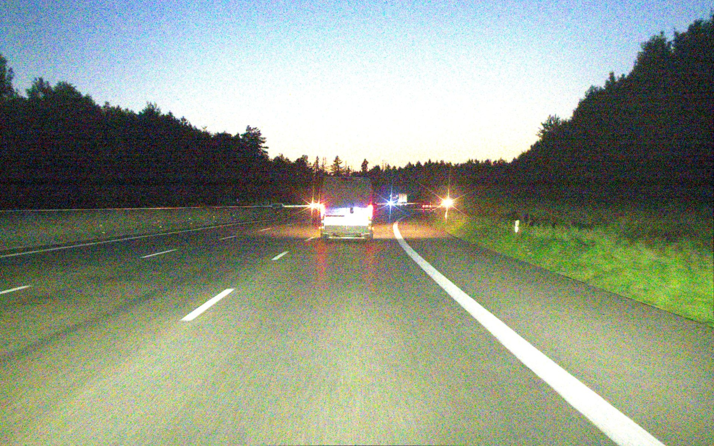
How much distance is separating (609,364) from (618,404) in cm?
265

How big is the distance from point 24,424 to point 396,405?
276 centimetres

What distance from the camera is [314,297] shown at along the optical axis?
20.3 metres

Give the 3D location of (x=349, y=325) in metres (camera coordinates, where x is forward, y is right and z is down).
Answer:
(15.76, -0.07, 1.32)

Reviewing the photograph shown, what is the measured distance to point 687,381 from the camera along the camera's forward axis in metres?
11.2

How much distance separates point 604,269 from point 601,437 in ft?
58.5

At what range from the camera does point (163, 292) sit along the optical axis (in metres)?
21.0

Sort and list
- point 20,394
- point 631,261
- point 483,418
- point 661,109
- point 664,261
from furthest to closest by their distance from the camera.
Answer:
point 661,109 → point 631,261 → point 664,261 → point 20,394 → point 483,418

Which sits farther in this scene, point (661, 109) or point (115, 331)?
point (661, 109)

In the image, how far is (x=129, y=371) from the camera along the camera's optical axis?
448 inches

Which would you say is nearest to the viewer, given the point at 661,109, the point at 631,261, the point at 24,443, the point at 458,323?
the point at 24,443

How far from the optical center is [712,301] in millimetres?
17716

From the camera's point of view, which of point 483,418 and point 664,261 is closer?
point 483,418

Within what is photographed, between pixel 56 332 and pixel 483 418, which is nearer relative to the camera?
pixel 483 418

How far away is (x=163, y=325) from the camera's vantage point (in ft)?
51.0

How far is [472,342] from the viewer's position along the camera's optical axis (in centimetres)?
1408

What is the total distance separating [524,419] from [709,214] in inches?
1022

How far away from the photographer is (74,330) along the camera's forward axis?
14.7 metres

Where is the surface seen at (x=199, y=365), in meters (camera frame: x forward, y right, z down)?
(11.69, -1.42, 1.34)

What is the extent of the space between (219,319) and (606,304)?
20.8 feet

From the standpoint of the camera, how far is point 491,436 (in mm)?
8497

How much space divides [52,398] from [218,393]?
4.22 ft

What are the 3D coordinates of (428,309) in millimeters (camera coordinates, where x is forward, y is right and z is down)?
(18307, 1065, 1295)
